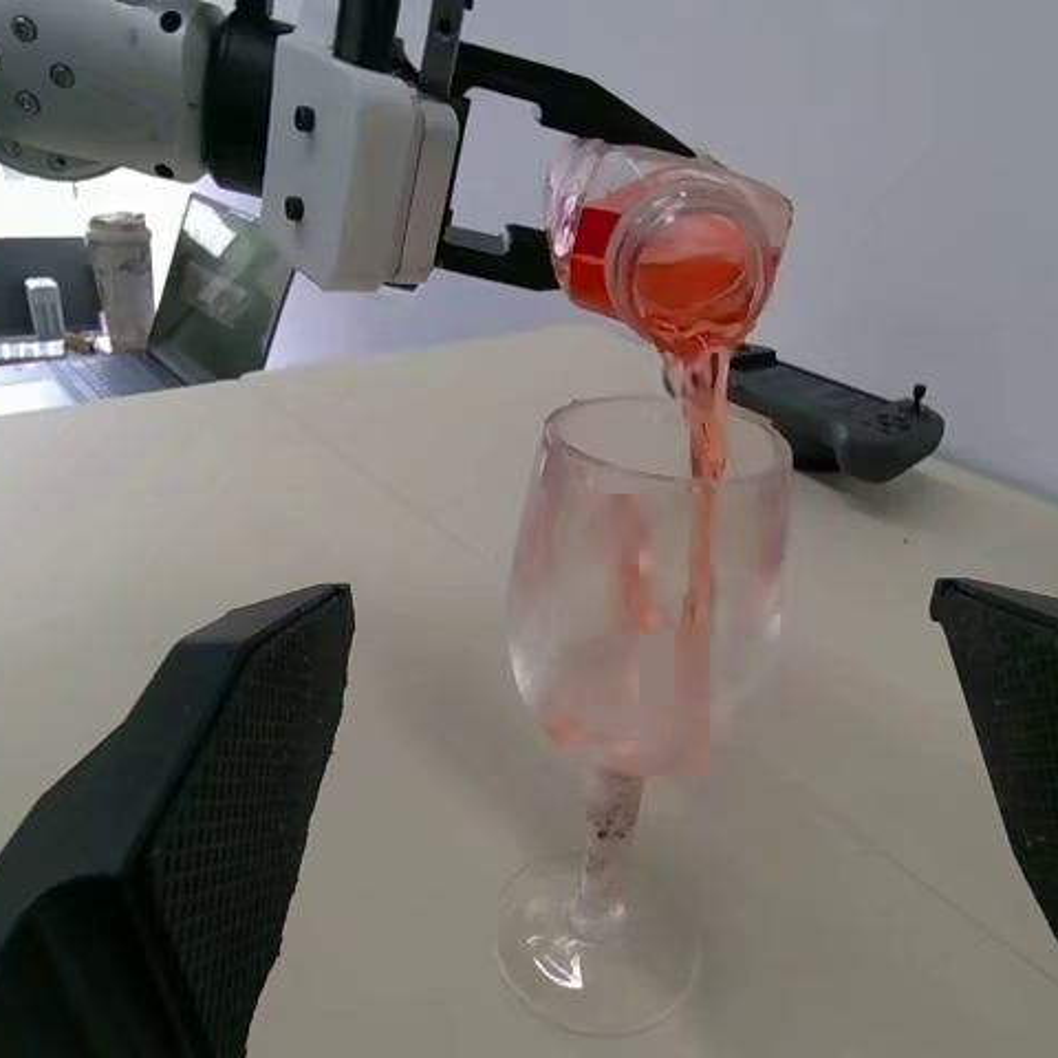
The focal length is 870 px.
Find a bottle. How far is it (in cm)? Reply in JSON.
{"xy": [664, 241], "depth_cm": 22.0}
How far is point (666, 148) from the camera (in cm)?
26.2
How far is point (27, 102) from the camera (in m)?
0.235
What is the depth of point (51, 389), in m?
0.951
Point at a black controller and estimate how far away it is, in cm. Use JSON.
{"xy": [840, 428], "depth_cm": 57.6}
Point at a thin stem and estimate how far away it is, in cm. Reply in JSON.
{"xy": [616, 794], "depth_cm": 25.0}
